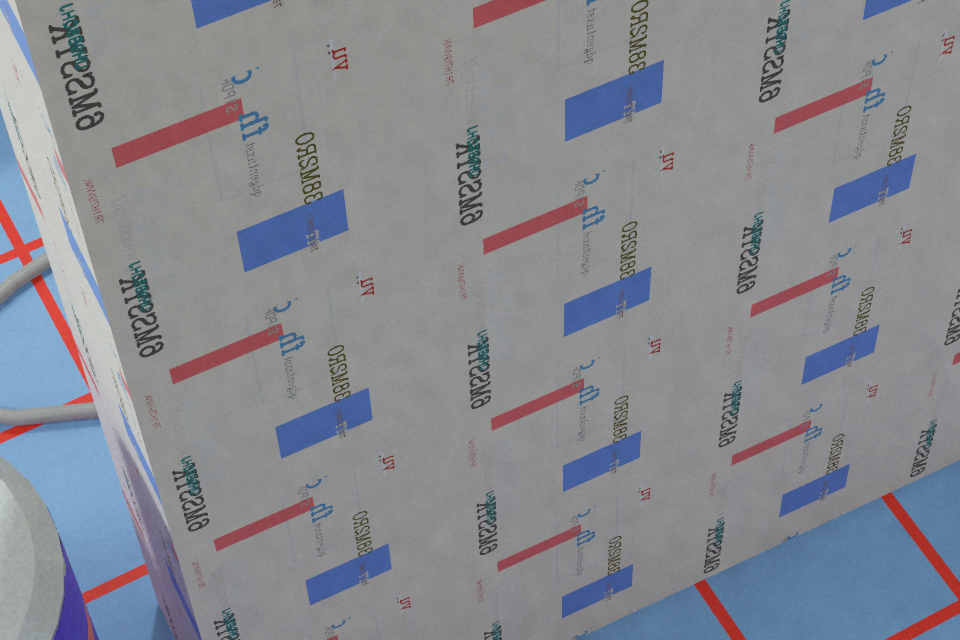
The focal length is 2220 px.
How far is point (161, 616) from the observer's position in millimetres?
490

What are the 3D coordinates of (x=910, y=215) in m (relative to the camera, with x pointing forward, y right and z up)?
(0.408, 0.079, 0.019)

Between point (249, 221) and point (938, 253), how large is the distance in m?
0.16

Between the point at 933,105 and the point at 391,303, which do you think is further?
the point at 933,105

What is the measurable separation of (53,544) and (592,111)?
0.375 feet

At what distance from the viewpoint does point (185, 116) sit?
29.5cm

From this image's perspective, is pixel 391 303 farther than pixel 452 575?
No

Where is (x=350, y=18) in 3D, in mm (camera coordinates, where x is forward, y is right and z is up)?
(296, -17, 40)

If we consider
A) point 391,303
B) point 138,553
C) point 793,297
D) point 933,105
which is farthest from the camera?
point 138,553

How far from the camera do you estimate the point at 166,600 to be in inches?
18.07

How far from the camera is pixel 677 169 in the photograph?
14.17 inches

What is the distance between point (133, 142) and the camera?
0.29 m

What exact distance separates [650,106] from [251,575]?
4.58 inches

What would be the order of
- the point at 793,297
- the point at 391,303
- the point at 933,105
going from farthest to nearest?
the point at 793,297 > the point at 933,105 > the point at 391,303

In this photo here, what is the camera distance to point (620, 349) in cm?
39.6

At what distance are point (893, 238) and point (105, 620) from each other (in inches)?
7.69

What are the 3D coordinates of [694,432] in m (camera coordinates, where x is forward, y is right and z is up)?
(0.434, 0.042, -0.022)

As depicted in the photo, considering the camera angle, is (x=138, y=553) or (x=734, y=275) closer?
(x=734, y=275)

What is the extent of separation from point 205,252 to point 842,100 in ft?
0.37

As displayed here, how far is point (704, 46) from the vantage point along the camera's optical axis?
33.8 cm

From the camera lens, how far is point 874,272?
418 mm

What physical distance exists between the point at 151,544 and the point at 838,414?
142 mm

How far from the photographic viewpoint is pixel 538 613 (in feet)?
1.52
